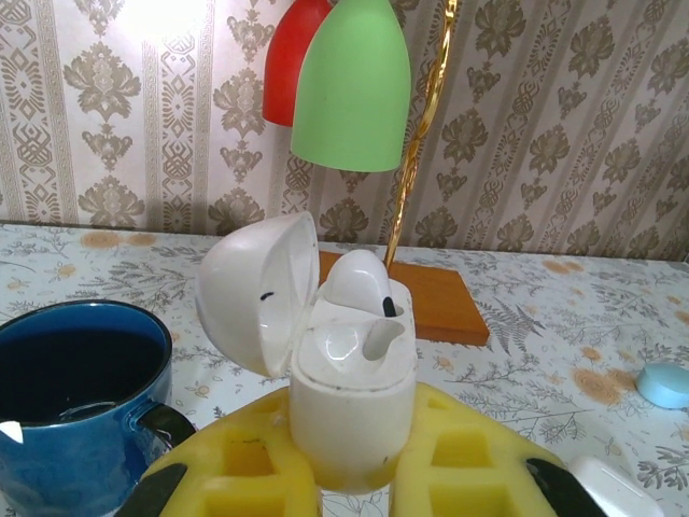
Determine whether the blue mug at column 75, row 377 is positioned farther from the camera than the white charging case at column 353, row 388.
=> yes
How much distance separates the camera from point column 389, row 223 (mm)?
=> 593 mm
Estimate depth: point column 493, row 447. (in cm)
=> 6.4 cm
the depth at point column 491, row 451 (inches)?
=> 2.5 in
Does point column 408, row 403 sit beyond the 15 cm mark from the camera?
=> no
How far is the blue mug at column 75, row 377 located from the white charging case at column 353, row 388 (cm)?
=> 25.8 cm
